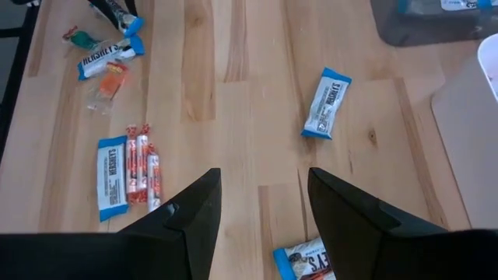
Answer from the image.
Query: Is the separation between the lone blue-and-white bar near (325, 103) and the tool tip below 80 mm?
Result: nope
